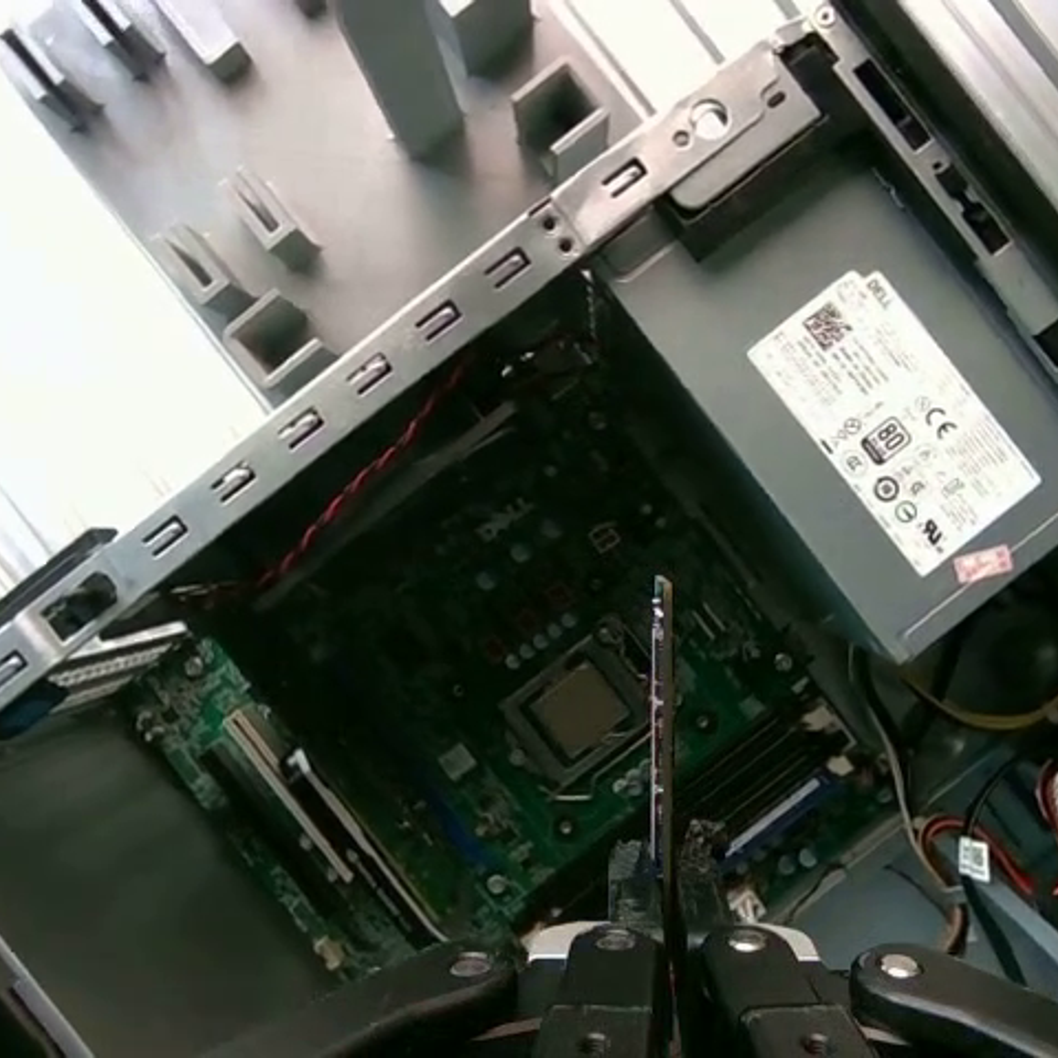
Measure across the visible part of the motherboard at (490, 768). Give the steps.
Real size ≈ 24.6 cm
Edge pixels: (299, 922), (743, 566)
Size in pixels = √((743 - 299)² + (922 - 566)²) = 569 px
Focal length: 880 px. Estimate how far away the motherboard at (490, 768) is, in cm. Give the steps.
Depth = focal length × real size / size in pixels = 880 × 24.6 / 569 = 38.0 cm
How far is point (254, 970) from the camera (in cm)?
33.9
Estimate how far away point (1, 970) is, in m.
0.226
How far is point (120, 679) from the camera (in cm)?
35.2
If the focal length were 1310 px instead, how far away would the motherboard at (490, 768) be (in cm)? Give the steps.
Depth = focal length × real size / size in pixels = 1310 × 24.6 / 569 = 56.6 cm
